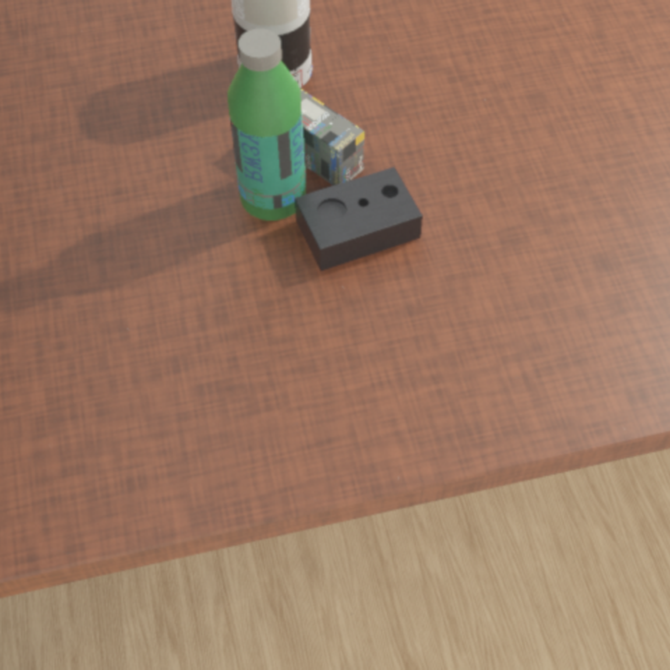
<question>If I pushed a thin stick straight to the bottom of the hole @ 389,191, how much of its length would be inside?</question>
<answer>about 0.3 inches</answer>
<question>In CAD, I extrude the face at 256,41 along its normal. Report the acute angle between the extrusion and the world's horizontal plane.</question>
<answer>about 90°</answer>
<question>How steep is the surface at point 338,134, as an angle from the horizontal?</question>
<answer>about 0°</answer>
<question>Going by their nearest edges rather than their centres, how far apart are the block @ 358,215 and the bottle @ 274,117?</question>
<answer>about 0.3 inches</answer>
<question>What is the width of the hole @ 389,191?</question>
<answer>about 0.6 inches</answer>
